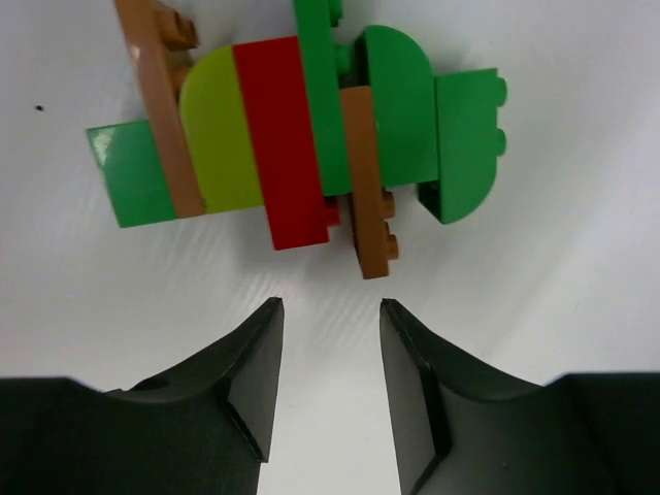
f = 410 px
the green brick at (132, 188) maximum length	0.031 meters
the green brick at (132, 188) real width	0.018 meters
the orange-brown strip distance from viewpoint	0.116 meters
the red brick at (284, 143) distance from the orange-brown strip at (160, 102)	0.037 meters
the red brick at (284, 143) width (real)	0.018 meters
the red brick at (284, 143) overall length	0.062 meters
